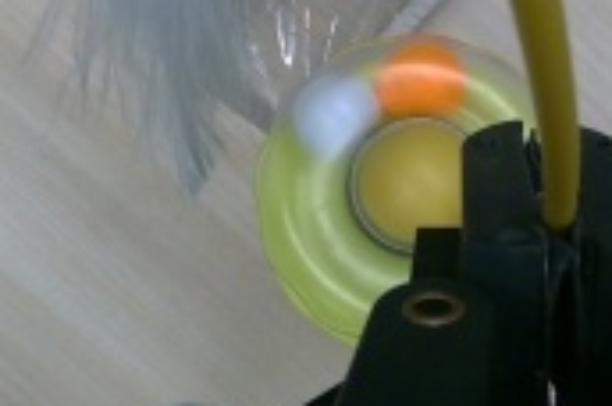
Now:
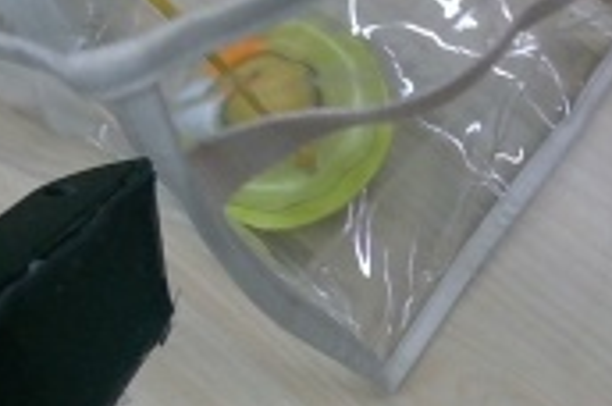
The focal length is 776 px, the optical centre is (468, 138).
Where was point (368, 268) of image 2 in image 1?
[289, 52]
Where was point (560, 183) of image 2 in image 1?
out of view
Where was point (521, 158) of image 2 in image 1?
out of view
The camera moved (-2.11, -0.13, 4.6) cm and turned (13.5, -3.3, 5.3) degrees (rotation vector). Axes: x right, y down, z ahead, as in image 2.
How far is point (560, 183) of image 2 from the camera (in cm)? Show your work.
In image 1: out of view, so can't triangulate
Depth by eye ≈ 35.6 cm
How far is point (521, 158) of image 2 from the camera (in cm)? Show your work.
In image 1: out of view, so can't triangulate
Depth by eye ≈ 35.1 cm
